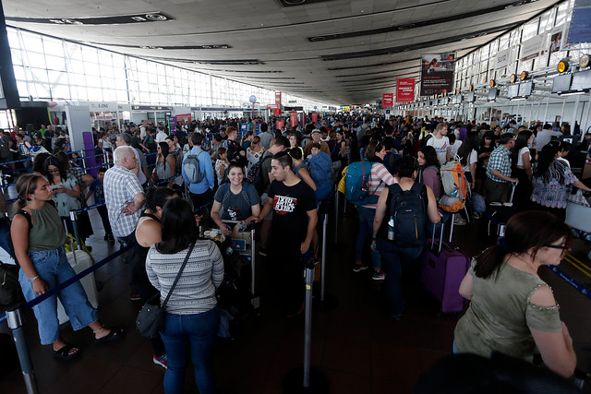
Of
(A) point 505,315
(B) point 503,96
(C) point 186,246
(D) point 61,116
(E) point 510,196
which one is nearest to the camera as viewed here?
(A) point 505,315

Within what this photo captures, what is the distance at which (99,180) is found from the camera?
586cm

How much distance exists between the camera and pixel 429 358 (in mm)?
2885

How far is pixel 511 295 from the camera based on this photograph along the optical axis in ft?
4.76

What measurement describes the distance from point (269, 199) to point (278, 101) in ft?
88.1

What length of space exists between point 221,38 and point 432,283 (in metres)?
23.1

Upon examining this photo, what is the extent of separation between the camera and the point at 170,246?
6.01 ft

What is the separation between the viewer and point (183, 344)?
6.71 feet

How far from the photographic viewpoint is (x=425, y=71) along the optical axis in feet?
61.1

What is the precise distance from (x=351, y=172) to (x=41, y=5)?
16.9 meters

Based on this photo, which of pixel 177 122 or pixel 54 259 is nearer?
pixel 54 259

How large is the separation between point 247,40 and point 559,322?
2489 centimetres

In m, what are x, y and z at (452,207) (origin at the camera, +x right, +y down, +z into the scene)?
(2.05, 0.13, 4.18)

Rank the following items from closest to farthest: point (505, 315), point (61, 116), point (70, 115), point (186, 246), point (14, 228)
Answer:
point (505, 315) < point (186, 246) < point (14, 228) < point (70, 115) < point (61, 116)

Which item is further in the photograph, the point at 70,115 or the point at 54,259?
the point at 70,115

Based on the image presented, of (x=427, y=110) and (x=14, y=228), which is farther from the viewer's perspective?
(x=427, y=110)

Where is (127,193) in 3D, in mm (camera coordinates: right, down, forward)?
(-1711, -38, 3254)

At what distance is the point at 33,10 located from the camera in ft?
46.9

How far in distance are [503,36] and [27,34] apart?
103ft

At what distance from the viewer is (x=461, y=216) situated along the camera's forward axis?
21.3 ft

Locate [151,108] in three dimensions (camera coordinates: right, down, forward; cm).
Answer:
(-952, -588, 2112)

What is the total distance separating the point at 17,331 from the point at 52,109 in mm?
21007

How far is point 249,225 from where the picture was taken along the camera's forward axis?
3363 millimetres
